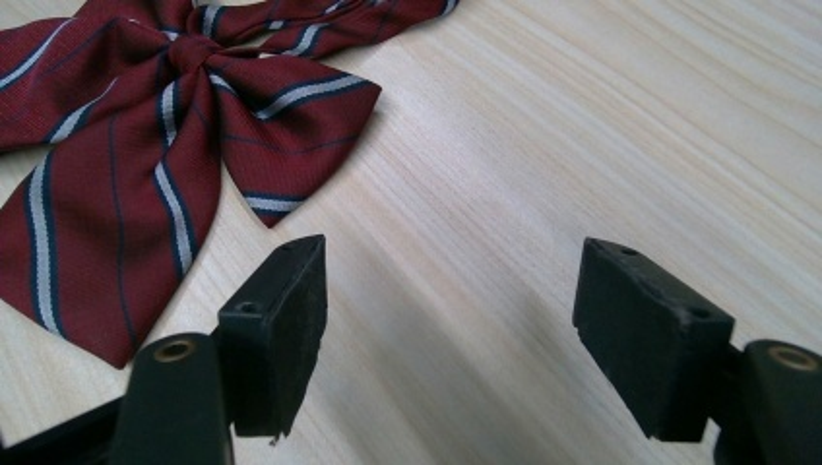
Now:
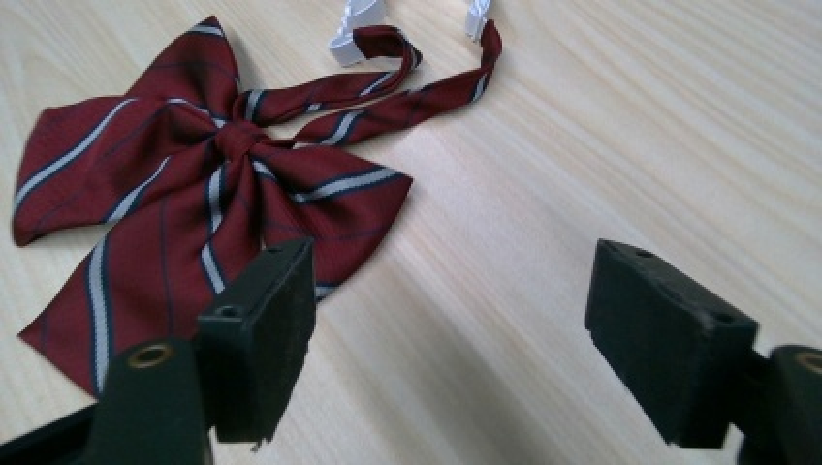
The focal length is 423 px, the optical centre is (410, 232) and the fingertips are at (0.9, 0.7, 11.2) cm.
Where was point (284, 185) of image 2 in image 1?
[242, 96]
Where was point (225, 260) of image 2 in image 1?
[181, 177]
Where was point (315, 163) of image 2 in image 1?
[275, 71]
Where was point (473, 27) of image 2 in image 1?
out of view
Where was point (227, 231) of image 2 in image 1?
[182, 147]
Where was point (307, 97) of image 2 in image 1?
[268, 13]
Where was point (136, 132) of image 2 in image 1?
[82, 49]
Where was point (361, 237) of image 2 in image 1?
[326, 147]
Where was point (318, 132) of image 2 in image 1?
[280, 43]
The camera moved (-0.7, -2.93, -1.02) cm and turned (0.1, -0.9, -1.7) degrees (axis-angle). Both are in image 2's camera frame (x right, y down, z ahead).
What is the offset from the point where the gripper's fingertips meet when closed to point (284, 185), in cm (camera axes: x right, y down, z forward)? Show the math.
Match in image 1: (242, 96)
Lens distortion: small
Without the rotation = (242, 96) rotated by (-0.1, 0.9, 1.7) degrees = (254, 93)
Shift in y = 93 - 185 = -92 px
Pixels from centre = 93 - 232 = -139 px
Depth = (focal length × move down - pixels from centre × move ahead) / shift = (423 × (-2.93) - (-139) × (-1.02)) / (-92) = (-1239.39 - 141.78) / (-92) = -1381.17 / (-92) = 15.0 cm
Right of the camera = (x - centre x) × depth / focal length = (284 - 410) × 15.0 / 423 = -4.5 cm
Down from the camera = (y - centre y) × depth / focal length = (185 - 232) × 15.0 / 423 = -1.7 cm
From the fingertips = (right, down, depth) - fingertips = (-4.5, -1.7, 15.0) - (0.9, 0.7, 11.2) = (-5.4, -2.4, 3.8) cm
Would closing now pinch that exact spot? no
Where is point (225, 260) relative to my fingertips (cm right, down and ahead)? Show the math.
Match in image 1: (181, 177)
Lens distortion: small
Without the rotation = (181, 177) rotated by (-0.1, 0.9, 1.7) degrees = (191, 172)
Shift in y = 172 - 260 = -88 px
Pixels from centre = 172 - 232 = -60 px
Depth = (focal length × move down - pixels from centre × move ahead) / shift = (423 × (-2.93) - (-60) × (-1.02)) / (-88) = (-1239.39 - 61.2) / (-88) = -1300.59 / (-88) = 14.8 cm
Right of the camera = (x - centre x) × depth / focal length = (225 - 410) × 14.8 / 423 = -6.5 cm
Down from the camera = (y - centre y) × depth / focal length = (260 - 232) × 14.8 / 423 = 1.0 cm
From the fingertips = (right, down, depth) - fingertips = (-6.5, 1.0, 14.8) - (0.9, 0.7, 11.2) = (-7.4, 0.3, 3.6) cm
Would closing now pinch that exact spot? no
